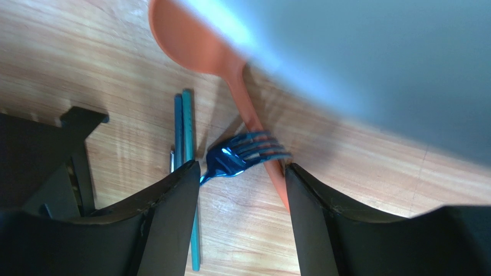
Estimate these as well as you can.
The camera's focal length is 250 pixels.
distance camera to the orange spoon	10.7 cm
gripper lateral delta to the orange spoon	Left by 2.2 cm
